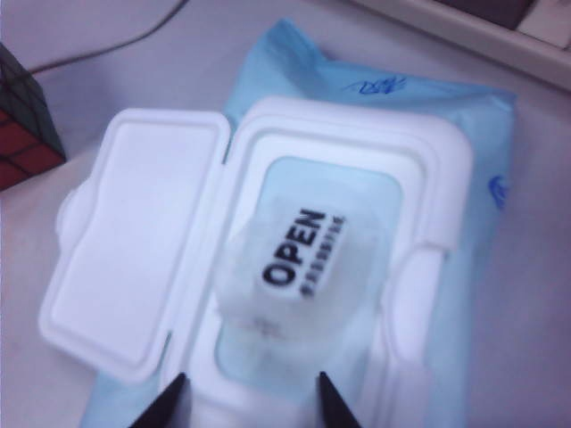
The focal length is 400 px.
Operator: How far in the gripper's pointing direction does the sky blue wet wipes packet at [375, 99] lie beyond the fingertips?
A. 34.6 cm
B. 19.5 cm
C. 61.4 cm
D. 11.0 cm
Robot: D
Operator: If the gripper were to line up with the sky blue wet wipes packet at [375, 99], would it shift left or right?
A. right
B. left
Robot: A
